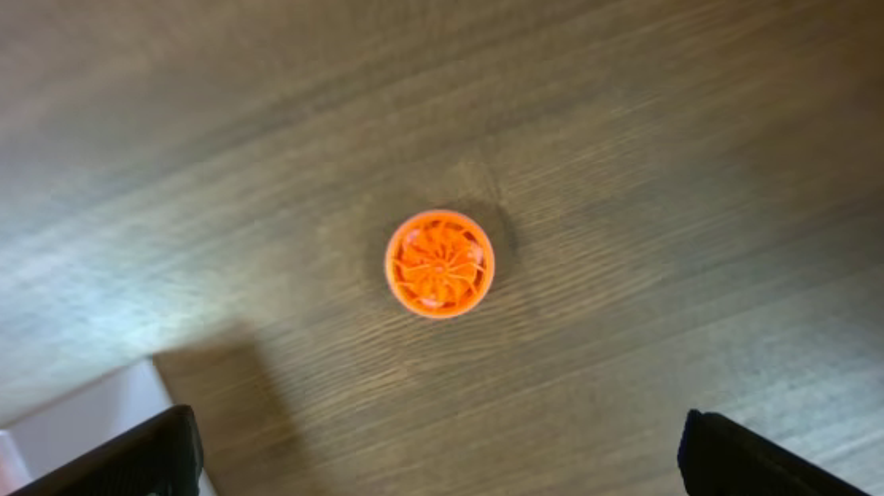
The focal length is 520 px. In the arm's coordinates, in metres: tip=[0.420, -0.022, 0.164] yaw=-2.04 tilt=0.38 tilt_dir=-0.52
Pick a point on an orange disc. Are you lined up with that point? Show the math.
Orange disc: at (438, 263)
Where the gripper would land: (448, 298)
Error right in the picture ≈ -0.005 m
Error up in the picture ≈ 0.017 m
Picture right, in the arm's axes = (cos(yaw), sin(yaw)) = (cos(-2.04), sin(-2.04)) = (-0.452, -0.892)
Picture up, in the arm's axes = (-sin(yaw), cos(yaw)) = (0.892, -0.452)
Move = error right × picture right + error up × picture up = -0.005 × (-0.452, -0.892) + 0.017 × (0.892, -0.452) = (0.017, -0.003) m
New position = tip + move = (0.420, -0.022) + (0.017, -0.003) = (0.437, -0.025) m
Distance to move = √(0.017² + (-0.003)²) = 0.017 m
Lined up (within 0.02 m)? 0.017 < 0.02, so yes
